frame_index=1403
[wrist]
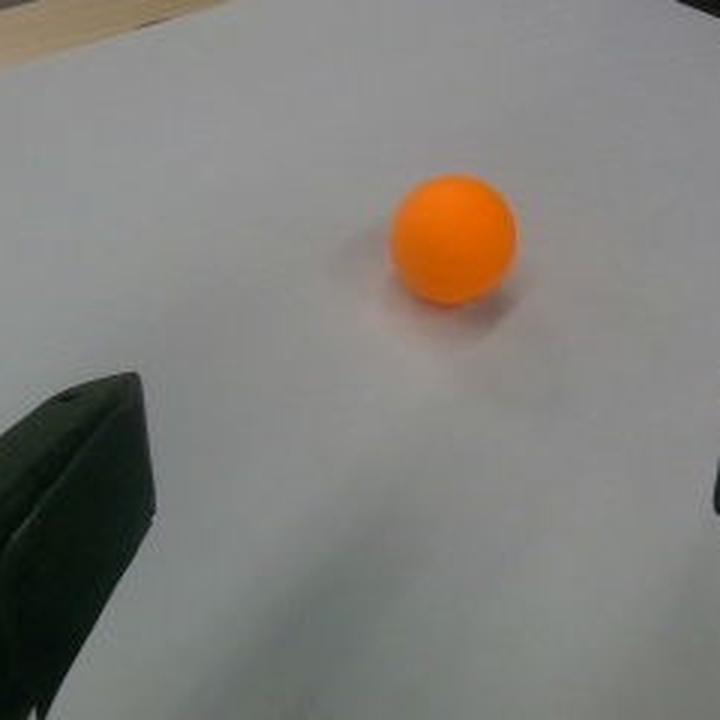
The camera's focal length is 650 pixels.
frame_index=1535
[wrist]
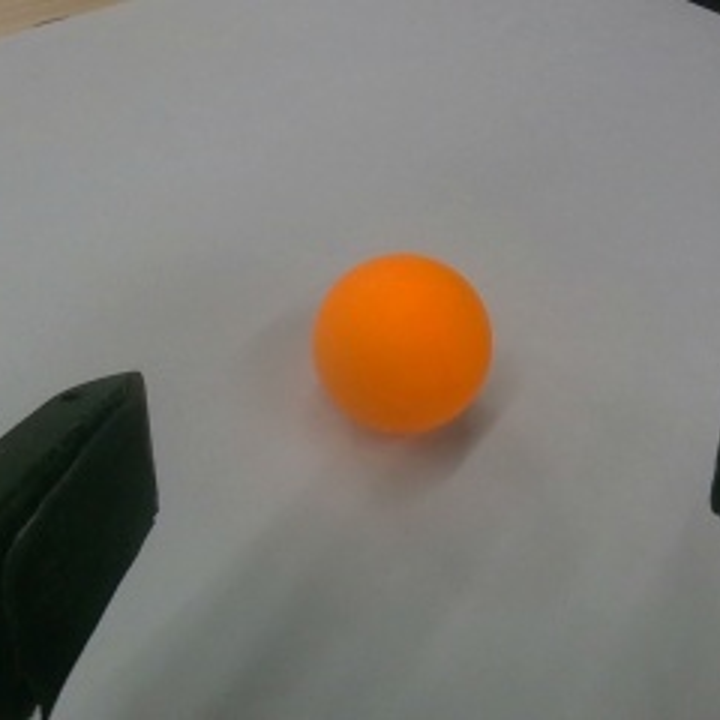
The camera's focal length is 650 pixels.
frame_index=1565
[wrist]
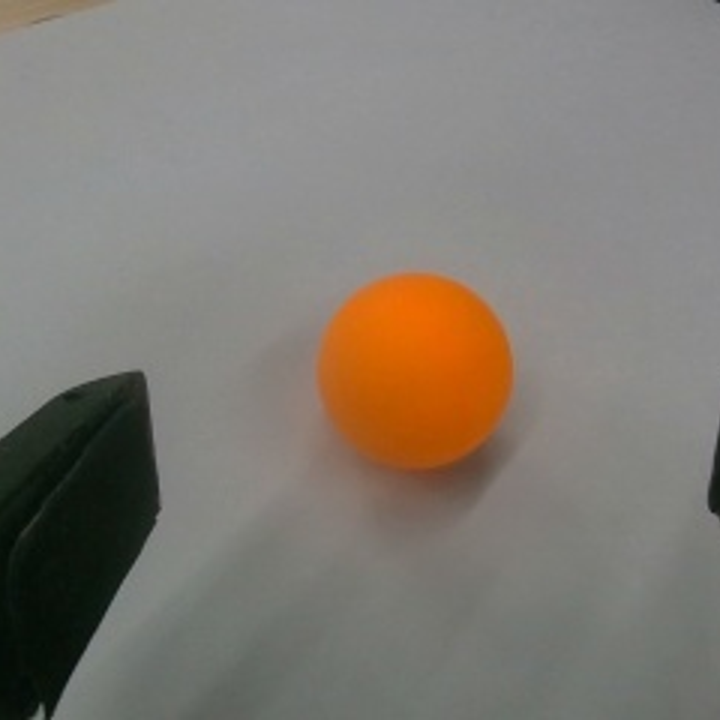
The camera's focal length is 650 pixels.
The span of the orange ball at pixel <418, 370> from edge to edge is 1.5 inches.
